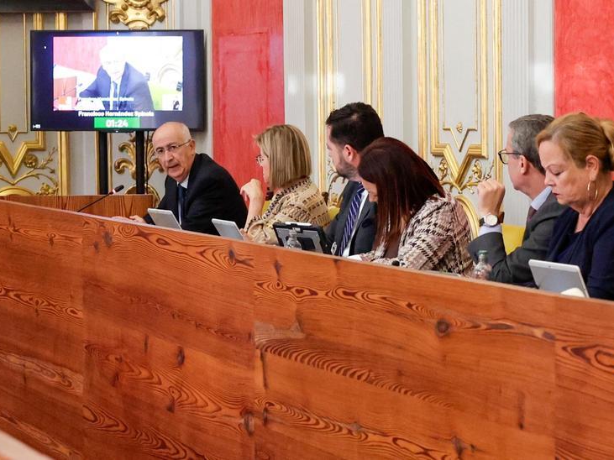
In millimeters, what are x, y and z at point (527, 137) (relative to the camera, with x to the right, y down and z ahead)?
(690, -290, 3927)

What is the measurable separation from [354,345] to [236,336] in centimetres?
46

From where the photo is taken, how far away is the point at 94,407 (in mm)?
3500

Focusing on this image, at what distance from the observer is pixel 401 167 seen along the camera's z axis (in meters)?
3.66

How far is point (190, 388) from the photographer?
3.00 metres

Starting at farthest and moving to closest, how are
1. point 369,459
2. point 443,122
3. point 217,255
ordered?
1. point 443,122
2. point 217,255
3. point 369,459

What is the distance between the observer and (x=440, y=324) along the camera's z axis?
85.2 inches

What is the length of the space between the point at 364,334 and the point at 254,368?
45 cm

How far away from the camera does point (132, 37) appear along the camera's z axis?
23.8 ft

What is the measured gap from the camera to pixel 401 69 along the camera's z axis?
5.71 meters

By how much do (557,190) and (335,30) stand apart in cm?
319

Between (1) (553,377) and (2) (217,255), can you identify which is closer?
(1) (553,377)

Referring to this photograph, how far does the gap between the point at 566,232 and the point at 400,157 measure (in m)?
0.57

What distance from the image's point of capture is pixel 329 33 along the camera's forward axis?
6.27m

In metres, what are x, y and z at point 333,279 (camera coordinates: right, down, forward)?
(0.05, 0.10, 2.45)

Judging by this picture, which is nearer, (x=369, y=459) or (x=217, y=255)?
(x=369, y=459)

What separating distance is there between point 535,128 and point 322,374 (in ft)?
5.51

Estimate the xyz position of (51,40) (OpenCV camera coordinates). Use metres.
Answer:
(-1.51, -1.13, 7.29)

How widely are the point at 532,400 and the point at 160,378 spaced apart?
139 centimetres

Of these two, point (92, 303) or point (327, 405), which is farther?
point (92, 303)

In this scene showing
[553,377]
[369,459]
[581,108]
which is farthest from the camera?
[581,108]

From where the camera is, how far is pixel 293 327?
259 centimetres

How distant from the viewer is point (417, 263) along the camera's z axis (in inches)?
138
